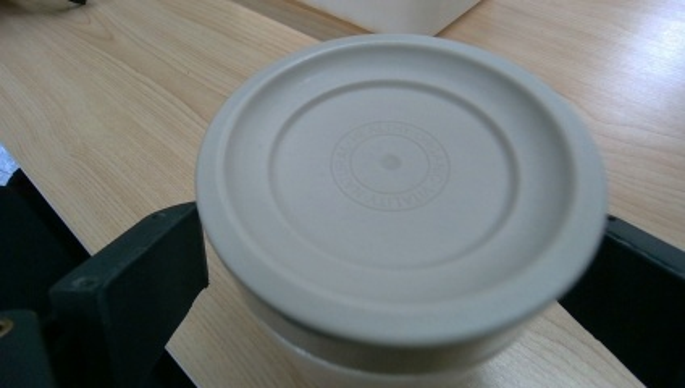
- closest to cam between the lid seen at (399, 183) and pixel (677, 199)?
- the lid seen at (399, 183)
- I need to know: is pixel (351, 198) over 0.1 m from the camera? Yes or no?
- no
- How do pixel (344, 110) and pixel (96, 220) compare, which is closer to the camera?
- pixel (344, 110)
